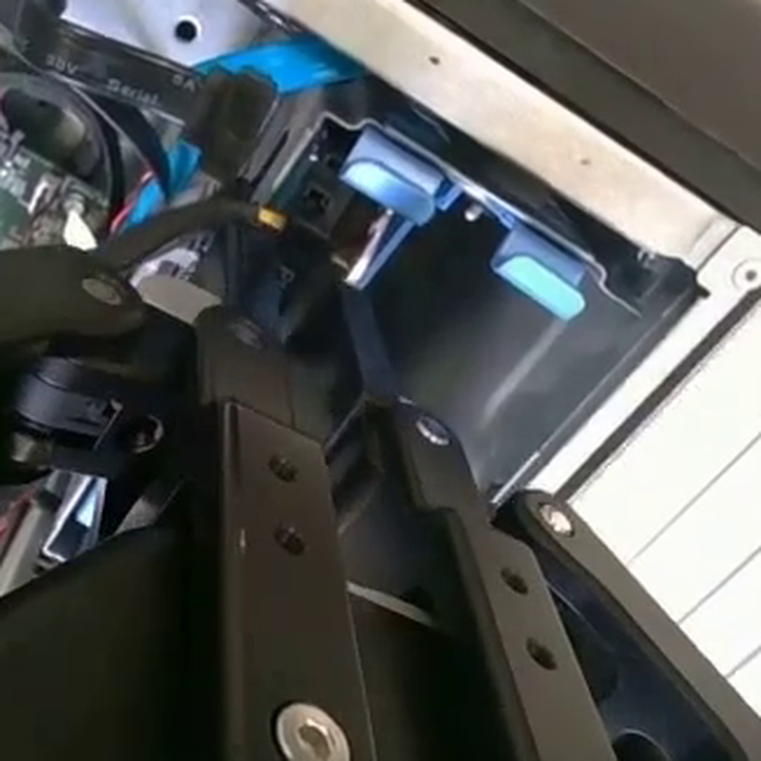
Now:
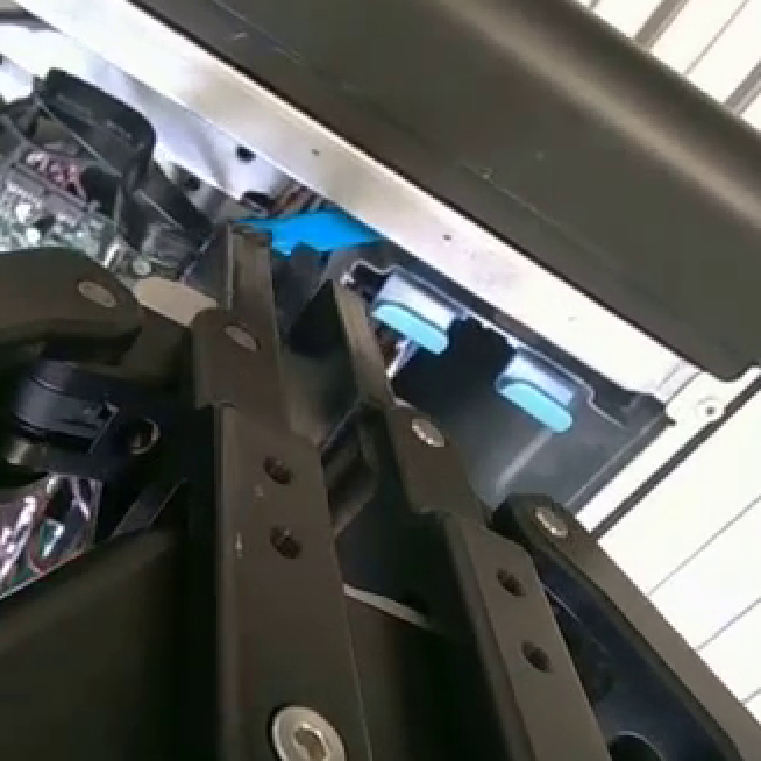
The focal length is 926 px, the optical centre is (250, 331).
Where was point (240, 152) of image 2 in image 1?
[182, 23]
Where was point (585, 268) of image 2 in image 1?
[603, 96]
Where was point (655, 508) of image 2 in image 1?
[637, 464]
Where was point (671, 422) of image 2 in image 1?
[703, 293]
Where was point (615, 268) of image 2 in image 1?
[640, 93]
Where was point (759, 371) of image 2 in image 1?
out of view
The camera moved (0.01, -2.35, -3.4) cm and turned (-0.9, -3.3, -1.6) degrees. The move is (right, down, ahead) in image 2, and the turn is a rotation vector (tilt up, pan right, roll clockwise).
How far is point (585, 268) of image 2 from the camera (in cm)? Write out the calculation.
In image 1: (603, 96)
Lens distortion: small
With the camera's turn undone = (603, 96) rotated by (0.9, 3.3, 1.6) degrees = (674, 86)
Parallax in y = 86 - 268 = -182 px
Pixels from centre = 86 - 331 = -245 px
Depth = (focal length · move down - pixels from centre · move ahead) / parallax = (926 · (-2.35) - (-245) · (-3.4)) / (-182) = (-2176.1 - 833) / (-182) = -3009.1 / (-182) = 16.5 cm
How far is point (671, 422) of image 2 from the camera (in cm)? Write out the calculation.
In image 1: (703, 293)
Lens distortion: small
With the camera's turn undone = (703, 293) rotated by (0.9, 3.3, 1.6) degrees = (773, 291)
Parallax in y = 291 - 422 = -131 px
Pixels from centre = 291 - 331 = -40 px
Depth = (focal length · move down - pixels from centre · move ahead) / parallax = (926 · (-2.35) - (-40) · (-3.4)) / (-131) = (-2176.1 - 136) / (-131) = -2312.1 / (-131) = 17.6 cm
